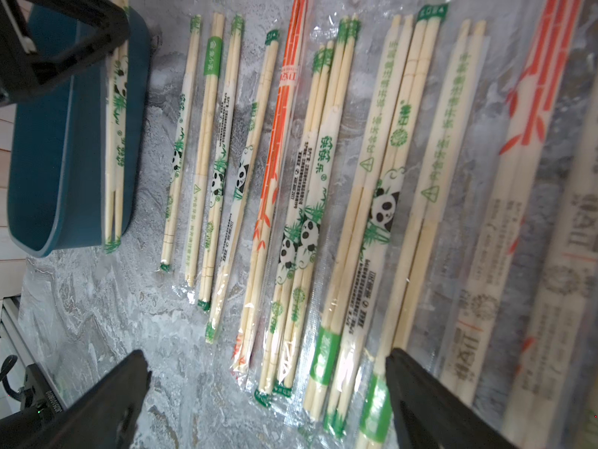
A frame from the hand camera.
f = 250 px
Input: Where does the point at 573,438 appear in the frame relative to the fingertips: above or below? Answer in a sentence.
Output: In the frame, the point at 573,438 is below the fingertips.
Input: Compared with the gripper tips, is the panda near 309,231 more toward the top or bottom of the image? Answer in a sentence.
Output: The panda near 309,231 is closer to the top edge than the gripper tips.
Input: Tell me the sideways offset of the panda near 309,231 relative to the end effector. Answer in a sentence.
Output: The TCP must translate sideways to align with the panda near 309,231, by 2.1 cm to the right.
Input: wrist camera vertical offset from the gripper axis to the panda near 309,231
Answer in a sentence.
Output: Seen from the wrist camera, the panda near 309,231 sits off the gripper axis vertically, at 1.9 cm up.
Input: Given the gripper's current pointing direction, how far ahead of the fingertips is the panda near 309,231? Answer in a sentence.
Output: Along the gripper's pointing direction, the panda near 309,231 lies ahead of the fingertips by 6.4 cm.
